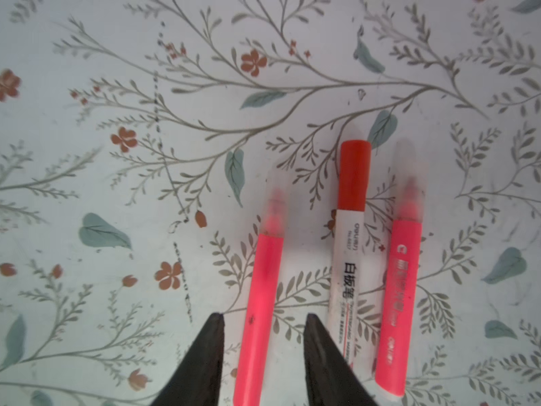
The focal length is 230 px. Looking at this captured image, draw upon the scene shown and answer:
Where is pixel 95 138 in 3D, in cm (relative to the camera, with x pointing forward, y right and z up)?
(13.2, -10.5, 3.6)

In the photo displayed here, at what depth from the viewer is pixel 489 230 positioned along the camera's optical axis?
153 mm

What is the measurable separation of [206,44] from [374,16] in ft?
0.36

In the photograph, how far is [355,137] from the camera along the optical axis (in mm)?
145

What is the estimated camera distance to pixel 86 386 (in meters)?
0.13

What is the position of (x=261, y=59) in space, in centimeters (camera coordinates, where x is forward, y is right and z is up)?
(14.0, -0.6, 8.4)

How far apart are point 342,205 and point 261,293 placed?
6.5 cm

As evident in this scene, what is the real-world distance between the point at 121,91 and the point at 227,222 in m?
0.10

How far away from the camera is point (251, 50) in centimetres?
13.9

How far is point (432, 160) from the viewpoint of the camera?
14.9 cm

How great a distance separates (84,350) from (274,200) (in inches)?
5.51

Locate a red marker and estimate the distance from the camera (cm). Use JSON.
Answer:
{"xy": [349, 267], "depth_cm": 12.9}

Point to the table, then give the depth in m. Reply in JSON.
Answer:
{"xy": [82, 175], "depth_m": 0.131}

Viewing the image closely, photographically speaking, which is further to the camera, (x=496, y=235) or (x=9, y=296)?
(x=496, y=235)

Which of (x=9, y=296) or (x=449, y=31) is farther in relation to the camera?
(x=449, y=31)

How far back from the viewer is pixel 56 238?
5.14 inches

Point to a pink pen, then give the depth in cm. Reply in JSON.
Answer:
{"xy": [265, 267], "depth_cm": 12.6}

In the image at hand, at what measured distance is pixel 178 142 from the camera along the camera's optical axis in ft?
0.45

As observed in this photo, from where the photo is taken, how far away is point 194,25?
13.6cm
